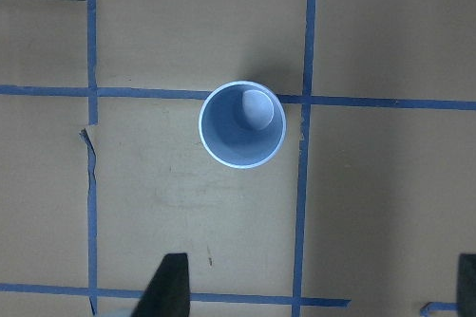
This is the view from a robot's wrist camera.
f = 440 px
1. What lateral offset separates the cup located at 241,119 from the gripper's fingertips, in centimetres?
left 6.5
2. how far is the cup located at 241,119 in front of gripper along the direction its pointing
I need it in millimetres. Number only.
340
